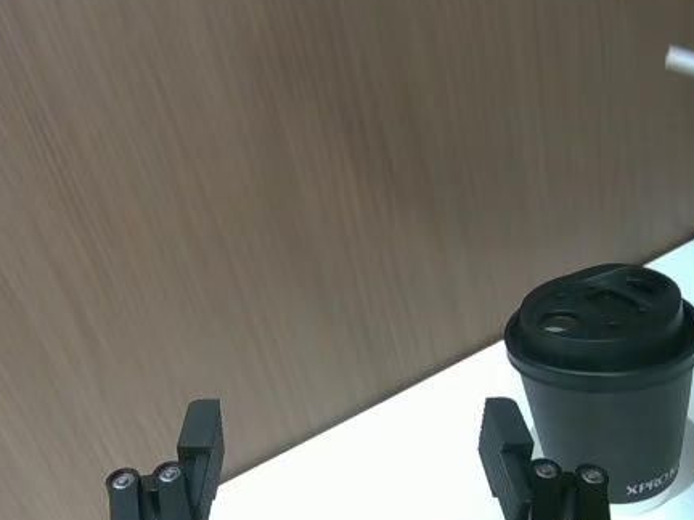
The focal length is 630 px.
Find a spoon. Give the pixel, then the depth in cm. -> Can't see any spoon.
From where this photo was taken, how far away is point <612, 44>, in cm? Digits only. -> 46.7
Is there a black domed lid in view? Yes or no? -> Yes.
